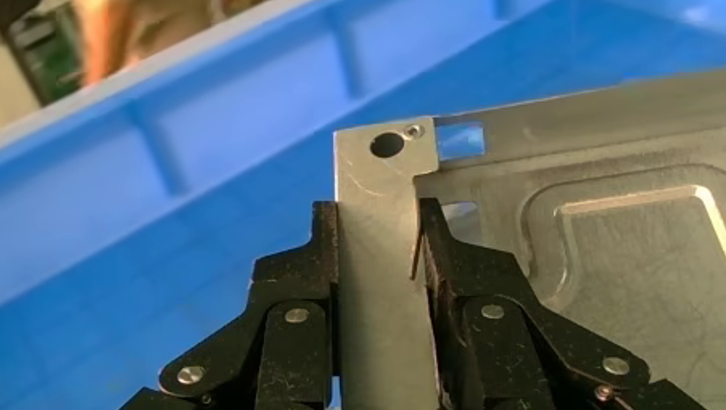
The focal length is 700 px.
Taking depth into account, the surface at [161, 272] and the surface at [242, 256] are 4.0cm apart.
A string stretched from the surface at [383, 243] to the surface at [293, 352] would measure 5.0cm.
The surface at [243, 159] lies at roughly 38.4cm from the camera.
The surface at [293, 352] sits 10.9cm from the camera.
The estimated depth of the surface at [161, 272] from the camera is 33.6cm.
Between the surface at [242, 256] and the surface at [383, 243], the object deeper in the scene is the surface at [242, 256].
